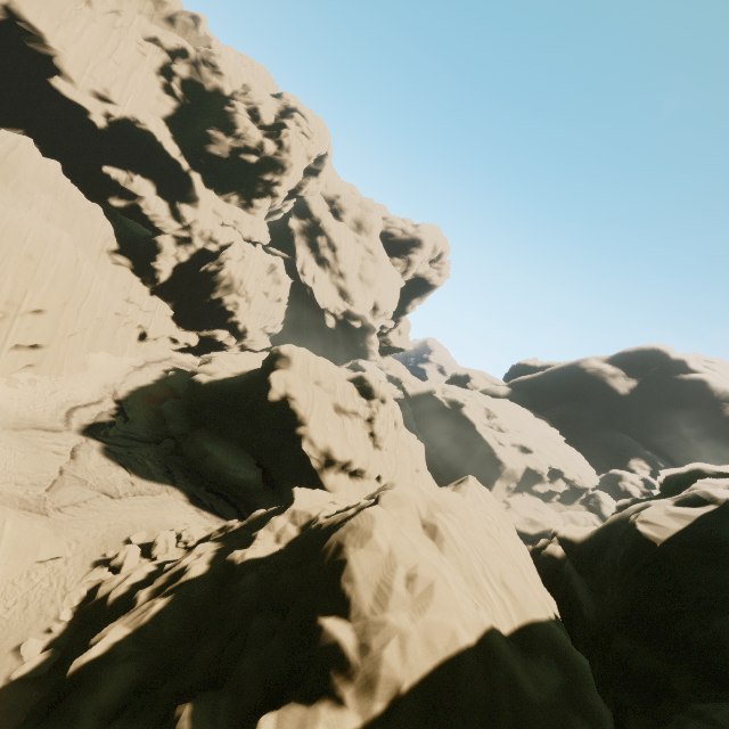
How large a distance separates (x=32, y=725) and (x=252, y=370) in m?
22.4

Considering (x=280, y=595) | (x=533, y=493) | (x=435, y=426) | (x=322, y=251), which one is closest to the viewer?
(x=280, y=595)

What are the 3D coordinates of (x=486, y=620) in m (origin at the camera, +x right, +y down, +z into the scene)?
(3.27, 6.82, 9.73)

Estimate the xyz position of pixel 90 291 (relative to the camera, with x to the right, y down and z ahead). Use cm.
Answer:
(-2271, -609, 3022)

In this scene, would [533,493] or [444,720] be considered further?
[533,493]

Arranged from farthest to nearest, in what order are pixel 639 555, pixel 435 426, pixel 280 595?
pixel 435 426, pixel 639 555, pixel 280 595

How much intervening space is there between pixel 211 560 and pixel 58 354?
79.5ft

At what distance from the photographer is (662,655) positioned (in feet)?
43.5

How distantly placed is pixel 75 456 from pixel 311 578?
788 inches

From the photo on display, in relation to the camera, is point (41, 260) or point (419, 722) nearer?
point (419, 722)

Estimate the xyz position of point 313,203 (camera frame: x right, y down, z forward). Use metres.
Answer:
(-10.38, -33.00, 74.62)

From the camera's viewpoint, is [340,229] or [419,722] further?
[340,229]

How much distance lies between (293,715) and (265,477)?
2224 centimetres

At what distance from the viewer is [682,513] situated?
1800cm

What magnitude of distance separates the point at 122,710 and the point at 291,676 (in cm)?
490

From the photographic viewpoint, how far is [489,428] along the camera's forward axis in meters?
58.9

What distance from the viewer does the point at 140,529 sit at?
762 inches

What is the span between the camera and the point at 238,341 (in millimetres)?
54312

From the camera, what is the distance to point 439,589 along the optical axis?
998cm

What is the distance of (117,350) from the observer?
36594mm

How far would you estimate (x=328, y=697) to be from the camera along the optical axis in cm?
812

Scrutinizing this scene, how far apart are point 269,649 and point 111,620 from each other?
7.99m

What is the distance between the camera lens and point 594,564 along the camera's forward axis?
21844mm
